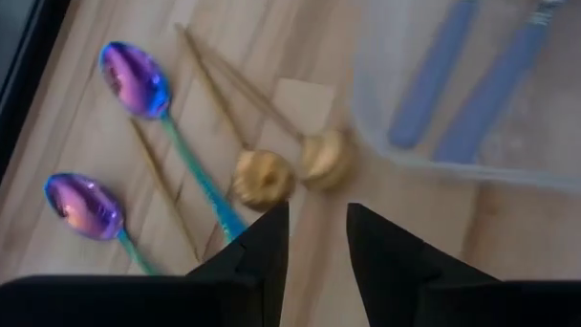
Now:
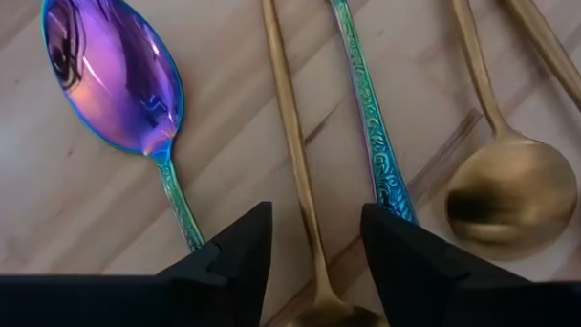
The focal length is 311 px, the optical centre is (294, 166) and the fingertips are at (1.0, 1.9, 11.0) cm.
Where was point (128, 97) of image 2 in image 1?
[91, 214]
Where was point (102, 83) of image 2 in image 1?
[78, 212]
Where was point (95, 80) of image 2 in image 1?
[74, 212]
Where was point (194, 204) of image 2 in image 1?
[142, 250]
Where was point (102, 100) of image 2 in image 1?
[81, 220]
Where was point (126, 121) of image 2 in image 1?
[95, 225]
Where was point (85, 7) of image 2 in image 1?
[60, 185]
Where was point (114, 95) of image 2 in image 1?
[84, 215]
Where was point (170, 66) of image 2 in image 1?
[104, 191]
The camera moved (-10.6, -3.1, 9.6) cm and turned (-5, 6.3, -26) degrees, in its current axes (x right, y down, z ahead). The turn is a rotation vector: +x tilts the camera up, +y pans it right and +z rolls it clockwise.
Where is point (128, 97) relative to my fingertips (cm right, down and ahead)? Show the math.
Same point in image 1: (91, 214)
Lens distortion: small
Without the rotation = (91, 214) rotated by (5, -6.3, 26) degrees = (44, 80)
Shift in x = 44 − 128 = -84 px
Pixels from centre = 44 − 294 = -250 px
Depth = (focal length × move right − pixels from centre × move ahead) / shift = (311 × (-10.6) − (-250) × 9.6) / (-84) = (-3296.6 − (-2400)) / (-84) = -896.6 / (-84) = 10.7 cm
Right of the camera = (x − centre x) × depth / focal length = (128 − 294) × 10.7 / 311 = -5.7 cm
Down from the camera = (y − centre y) × depth / focal length = (97 − 166) × 10.7 / 311 = -2.4 cm
From the fingertips = (right, down, depth) − fingertips = (-5.7, -2.4, 10.7) − (1.0, 1.9, 11.0) = (-6.7, -4.3, -0.3) cm
Would closing now pinch that exact spot? no
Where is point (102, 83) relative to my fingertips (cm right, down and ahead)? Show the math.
Same point in image 1: (78, 212)
Lens distortion: small
Without the rotation = (78, 212) rotated by (5, -6.3, 26) degrees = (31, 72)
Shift in x = 31 − 102 = -71 px
Pixels from centre = 31 − 294 = -263 px
Depth = (focal length × move right − pixels from centre × move ahead) / shift = (311 × (-10.6) − (-263) × 9.6) / (-71) = (-3296.6 − (-2524.8)) / (-71) = -771.8 / (-71) = 10.9 cm
Right of the camera = (x − centre x) × depth / focal length = (102 − 294) × 10.9 / 311 = -6.7 cm
Down from the camera = (y − centre y) × depth / focal length = (83 − 166) × 10.9 / 311 = -2.9 cm
From the fingertips = (right, down, depth) − fingertips = (-6.7, -2.9, 10.9) − (1.0, 1.9, 11.0) = (-7.7, -4.8, -0.1) cm
Would closing now pinch that exact spot? no
